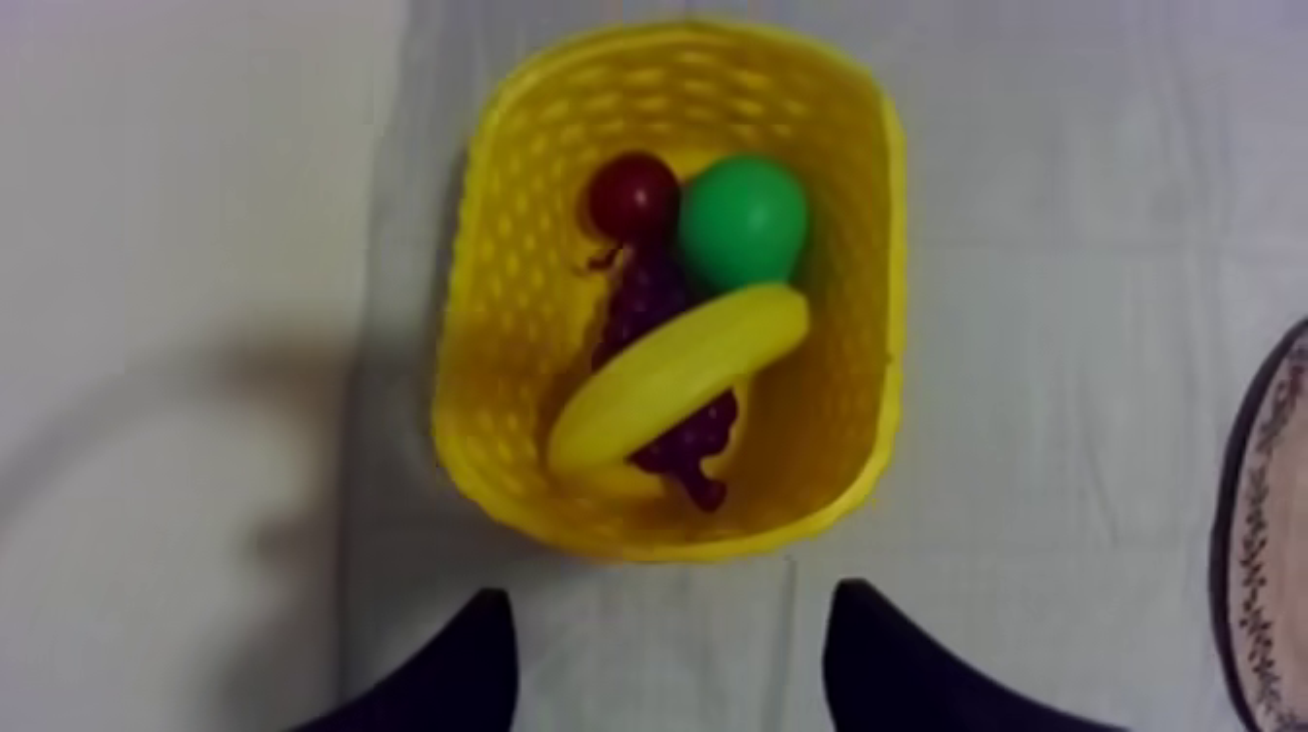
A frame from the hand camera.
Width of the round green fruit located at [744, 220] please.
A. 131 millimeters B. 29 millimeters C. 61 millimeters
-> C.
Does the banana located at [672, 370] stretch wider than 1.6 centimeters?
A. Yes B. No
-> A.
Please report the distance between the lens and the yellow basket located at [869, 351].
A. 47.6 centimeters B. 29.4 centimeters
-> B.
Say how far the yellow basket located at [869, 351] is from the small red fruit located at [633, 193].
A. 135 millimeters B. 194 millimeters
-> A.
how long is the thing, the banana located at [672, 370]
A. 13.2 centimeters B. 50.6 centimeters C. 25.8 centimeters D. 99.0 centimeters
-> A.
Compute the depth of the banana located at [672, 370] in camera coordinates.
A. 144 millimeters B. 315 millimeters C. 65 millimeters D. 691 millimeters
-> B.
